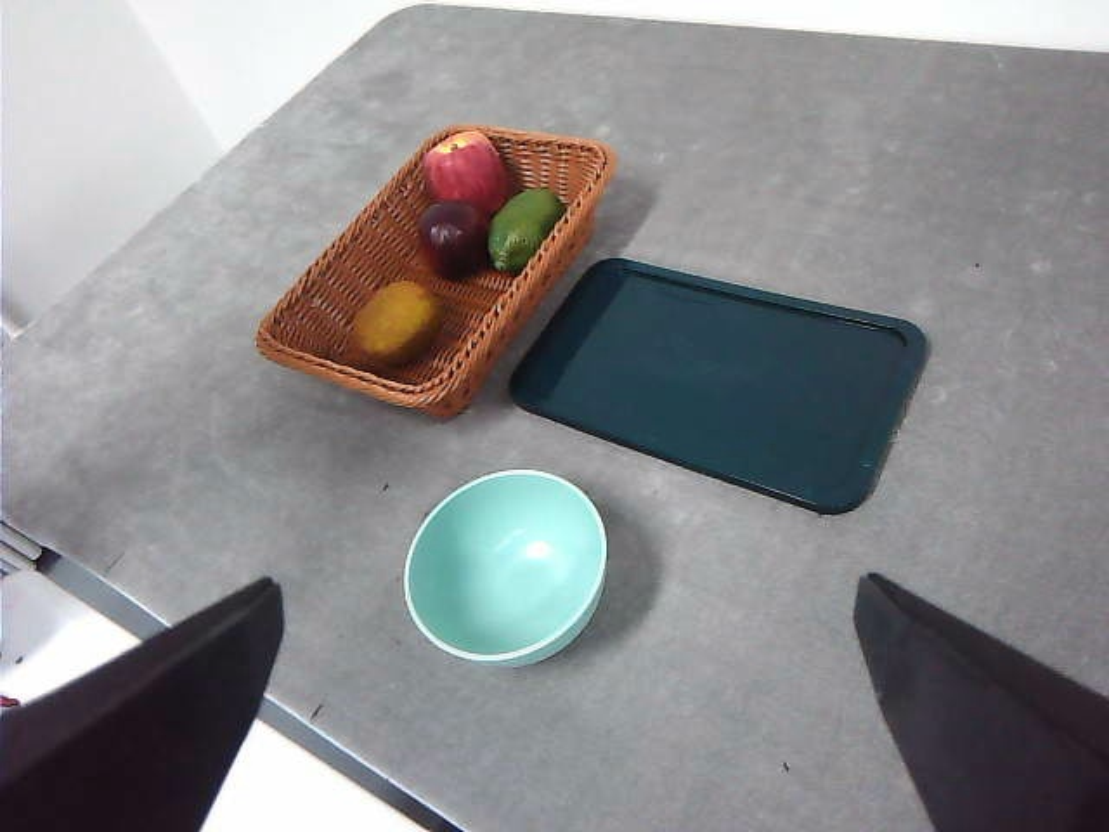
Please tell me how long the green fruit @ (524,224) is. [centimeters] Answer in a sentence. In the real world, the longest dimension of the green fruit @ (524,224) is about 7.8 cm.
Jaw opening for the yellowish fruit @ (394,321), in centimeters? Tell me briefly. The yellowish fruit @ (394,321) is roughly 7.0 cm across.
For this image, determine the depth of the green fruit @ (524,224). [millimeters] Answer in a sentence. Along the camera's viewing axis, the green fruit @ (524,224) is 619 mm out.
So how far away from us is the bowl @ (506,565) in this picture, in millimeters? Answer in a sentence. The z-distance from the camera to the bowl @ (506,565) is 493 mm.
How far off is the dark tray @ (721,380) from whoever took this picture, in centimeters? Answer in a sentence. Measured from the camera, the dark tray @ (721,380) is 55.5 cm away.
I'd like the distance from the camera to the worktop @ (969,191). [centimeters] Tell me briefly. From the lens, the worktop @ (969,191) is about 61.7 cm away.
